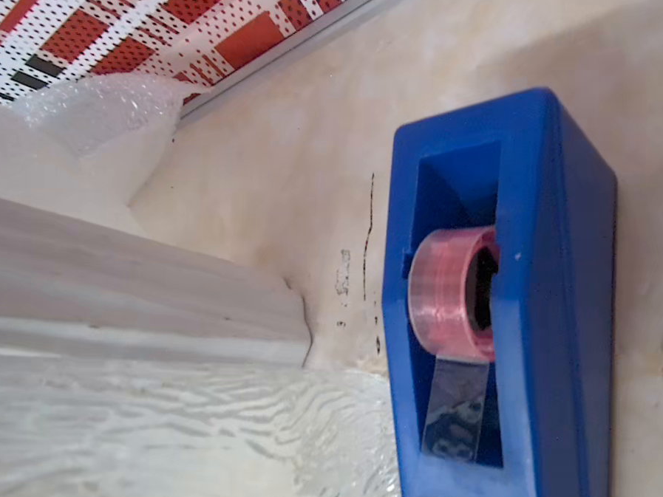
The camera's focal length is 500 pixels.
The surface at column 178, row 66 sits 48.3cm from the camera.
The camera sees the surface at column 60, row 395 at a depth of 13.8cm.
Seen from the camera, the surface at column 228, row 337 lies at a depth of 24.2cm.
